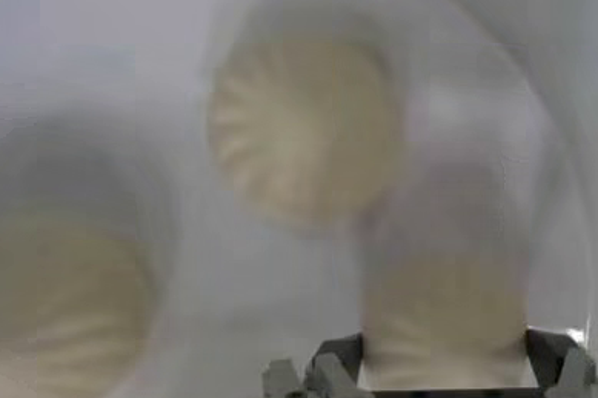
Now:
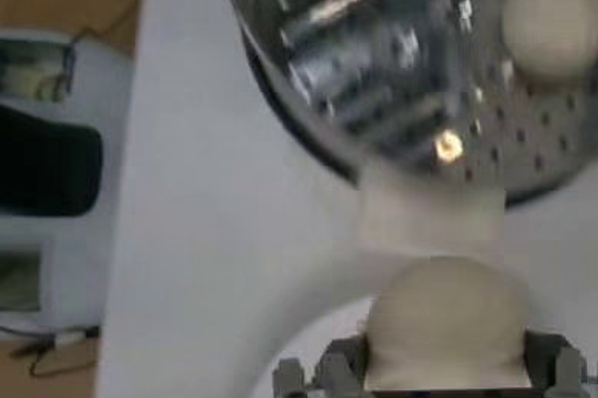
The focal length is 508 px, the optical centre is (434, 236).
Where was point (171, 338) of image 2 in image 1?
out of view
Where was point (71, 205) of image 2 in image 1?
out of view
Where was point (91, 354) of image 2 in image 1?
out of view
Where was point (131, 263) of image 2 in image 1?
out of view
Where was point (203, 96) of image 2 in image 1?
out of view
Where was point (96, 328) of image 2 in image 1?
out of view
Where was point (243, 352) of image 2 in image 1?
out of view
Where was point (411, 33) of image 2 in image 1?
out of view
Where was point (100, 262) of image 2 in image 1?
out of view
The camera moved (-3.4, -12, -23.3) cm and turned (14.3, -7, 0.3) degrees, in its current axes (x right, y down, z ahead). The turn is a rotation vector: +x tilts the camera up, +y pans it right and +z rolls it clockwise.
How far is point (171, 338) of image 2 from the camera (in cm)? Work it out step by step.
Match in image 1: out of view, so can't triangulate
Depth ≈ 44.1 cm
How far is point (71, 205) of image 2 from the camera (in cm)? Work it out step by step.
Match in image 1: out of view, so can't triangulate
Depth ≈ 89.1 cm
